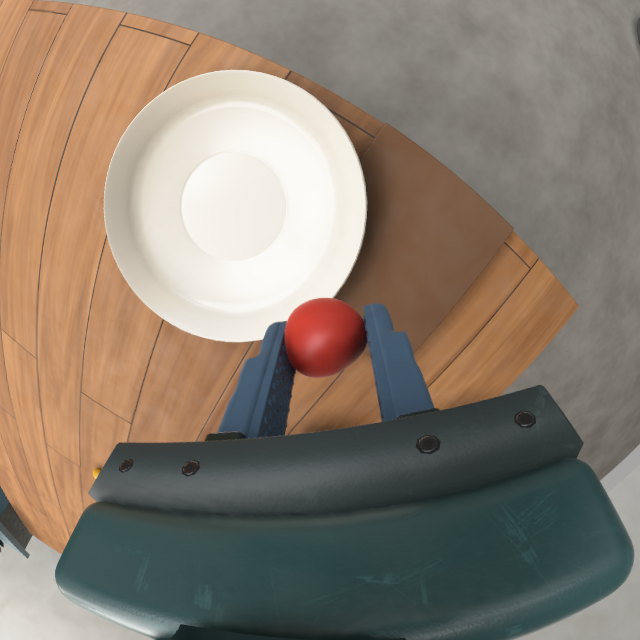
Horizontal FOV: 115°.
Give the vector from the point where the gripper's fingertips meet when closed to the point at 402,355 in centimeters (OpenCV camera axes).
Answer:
(2.3, 0.7, -4.9)

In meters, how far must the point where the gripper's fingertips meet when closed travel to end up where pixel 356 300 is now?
0.238

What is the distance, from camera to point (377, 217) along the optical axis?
33.8 cm

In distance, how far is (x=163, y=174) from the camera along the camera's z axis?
1.049 feet

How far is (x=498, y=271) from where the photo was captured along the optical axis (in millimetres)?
373

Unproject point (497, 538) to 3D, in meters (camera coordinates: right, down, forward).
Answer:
(0.026, 0.032, 0.034)

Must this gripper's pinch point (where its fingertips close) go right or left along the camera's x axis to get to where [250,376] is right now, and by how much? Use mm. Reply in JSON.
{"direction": "left", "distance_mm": 30}

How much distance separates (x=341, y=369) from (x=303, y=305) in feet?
0.103

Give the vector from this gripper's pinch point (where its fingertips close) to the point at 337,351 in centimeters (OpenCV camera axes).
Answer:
(0.2, 0.7, -2.9)

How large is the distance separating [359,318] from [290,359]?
0.034 meters

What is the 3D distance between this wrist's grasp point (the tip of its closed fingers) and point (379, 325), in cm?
3.4

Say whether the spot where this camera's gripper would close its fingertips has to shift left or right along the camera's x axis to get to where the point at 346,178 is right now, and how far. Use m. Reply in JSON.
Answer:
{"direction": "right", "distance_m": 0.022}

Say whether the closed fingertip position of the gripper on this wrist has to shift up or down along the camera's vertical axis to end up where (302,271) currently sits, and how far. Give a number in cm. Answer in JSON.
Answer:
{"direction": "up", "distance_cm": 6.1}

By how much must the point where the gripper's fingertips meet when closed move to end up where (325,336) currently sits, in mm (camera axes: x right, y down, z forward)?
(-2, 1, -30)

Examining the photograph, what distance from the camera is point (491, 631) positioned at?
2.3cm

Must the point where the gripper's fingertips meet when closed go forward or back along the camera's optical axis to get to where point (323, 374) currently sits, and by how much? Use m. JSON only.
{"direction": "back", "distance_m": 0.023}

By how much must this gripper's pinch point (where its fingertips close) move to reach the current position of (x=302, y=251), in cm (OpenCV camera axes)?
(-2.4, -8.3, 20.3)

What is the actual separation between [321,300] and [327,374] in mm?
31

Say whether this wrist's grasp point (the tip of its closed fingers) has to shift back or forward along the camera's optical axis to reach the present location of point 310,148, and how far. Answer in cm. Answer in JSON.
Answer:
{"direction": "forward", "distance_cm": 14.8}

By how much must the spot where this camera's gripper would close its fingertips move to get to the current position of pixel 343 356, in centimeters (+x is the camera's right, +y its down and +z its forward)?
(0.5, 0.9, -2.7)
